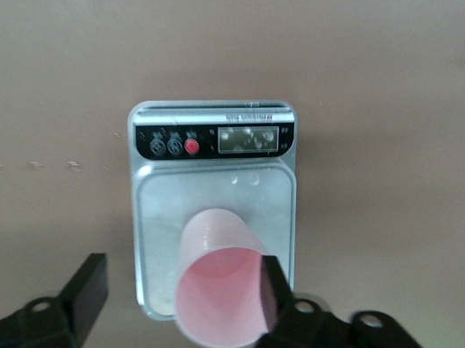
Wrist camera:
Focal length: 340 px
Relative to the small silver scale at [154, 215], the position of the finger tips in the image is lower.
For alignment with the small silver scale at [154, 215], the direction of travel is left.
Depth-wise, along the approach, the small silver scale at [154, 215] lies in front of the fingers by 13.4 centimetres.
